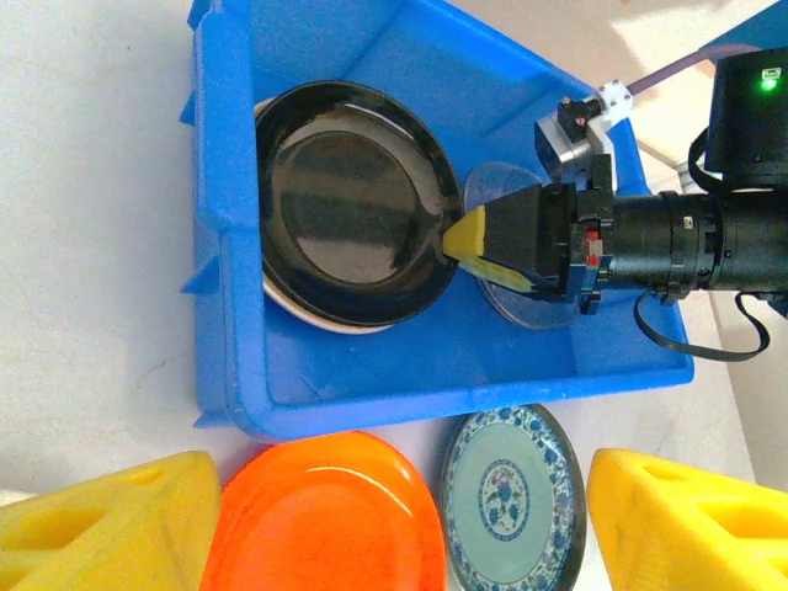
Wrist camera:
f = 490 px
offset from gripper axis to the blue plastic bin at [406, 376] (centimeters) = 0.5 right, then 11.3 down
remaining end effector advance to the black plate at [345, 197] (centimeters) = 22.2
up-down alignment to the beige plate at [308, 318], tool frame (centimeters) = 4.7 down
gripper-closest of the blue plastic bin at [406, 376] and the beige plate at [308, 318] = beige plate
